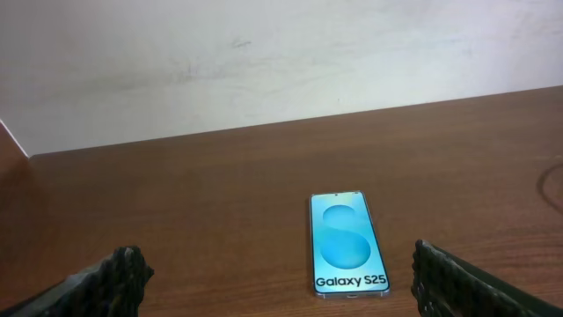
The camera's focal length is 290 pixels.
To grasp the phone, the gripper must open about 69 mm.
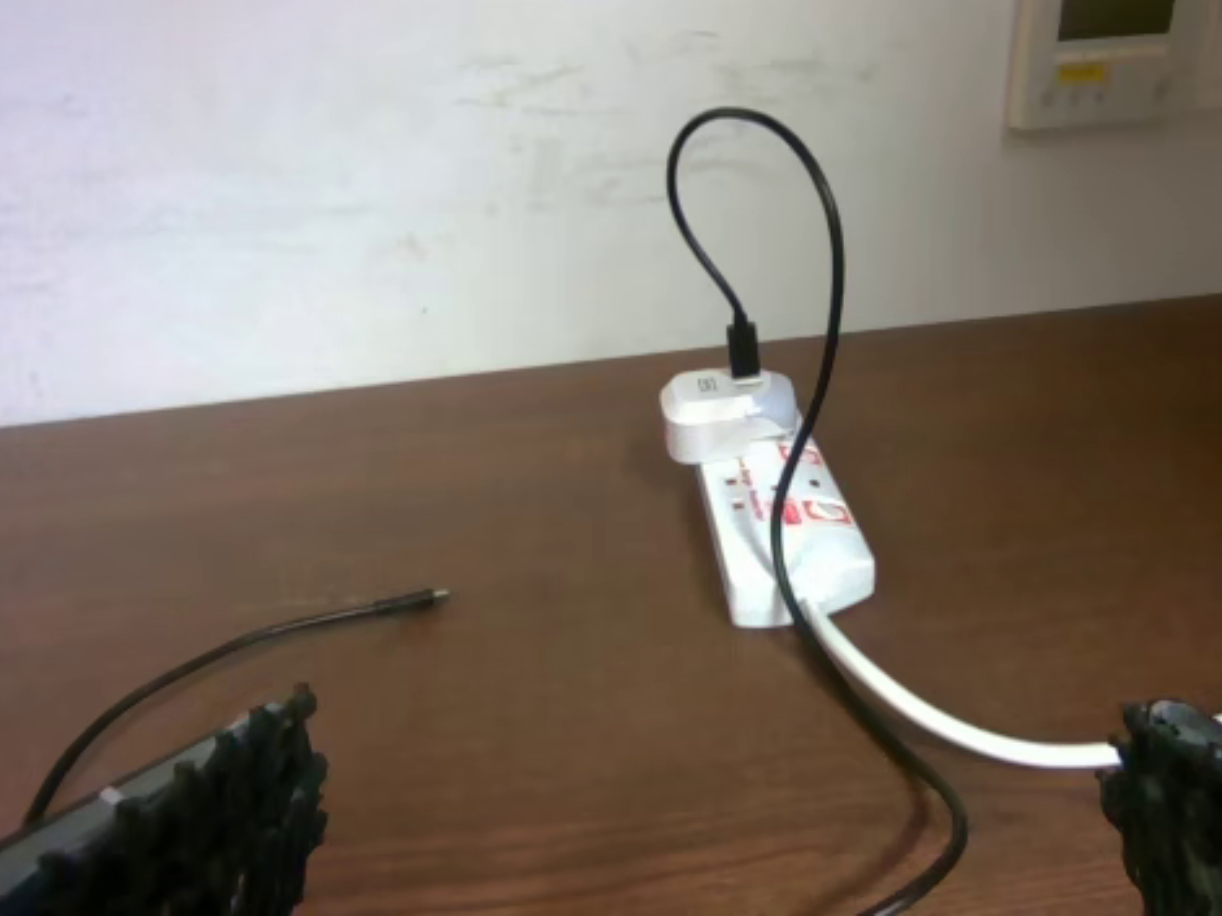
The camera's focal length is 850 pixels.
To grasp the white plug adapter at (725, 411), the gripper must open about 45 mm.
